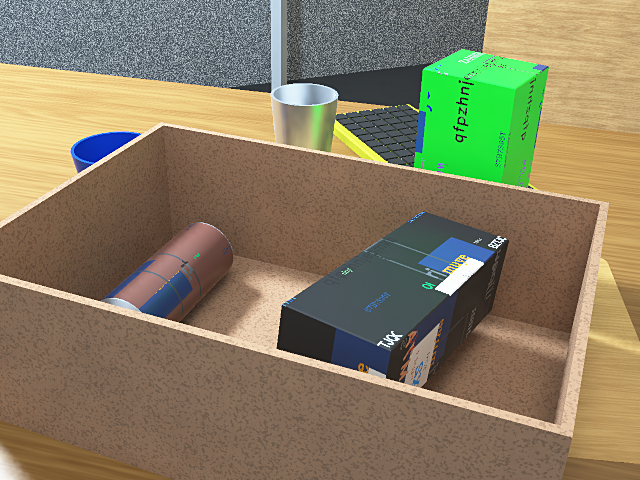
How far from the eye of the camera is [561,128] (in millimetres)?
1022

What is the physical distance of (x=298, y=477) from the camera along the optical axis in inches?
17.28

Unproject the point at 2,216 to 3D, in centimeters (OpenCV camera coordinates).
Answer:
(-31.9, -2.4, 77.6)

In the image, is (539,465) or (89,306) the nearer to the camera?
(539,465)

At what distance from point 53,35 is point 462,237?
2.725 metres

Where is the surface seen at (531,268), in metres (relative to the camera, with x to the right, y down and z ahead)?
(0.167, 0.022, 0.608)

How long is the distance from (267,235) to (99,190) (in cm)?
15.5

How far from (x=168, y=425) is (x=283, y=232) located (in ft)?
0.844

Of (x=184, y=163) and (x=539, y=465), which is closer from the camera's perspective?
(x=539, y=465)

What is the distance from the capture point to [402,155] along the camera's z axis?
89.0cm

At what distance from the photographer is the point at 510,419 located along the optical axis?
365mm

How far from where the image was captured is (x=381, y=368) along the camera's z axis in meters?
0.423

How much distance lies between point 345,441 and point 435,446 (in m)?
0.050

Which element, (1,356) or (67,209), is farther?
(67,209)

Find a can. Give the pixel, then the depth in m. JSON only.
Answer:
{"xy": [176, 274], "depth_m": 0.596}

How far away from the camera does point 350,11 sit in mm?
3396

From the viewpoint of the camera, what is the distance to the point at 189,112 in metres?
1.041

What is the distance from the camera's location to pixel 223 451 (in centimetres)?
45.3
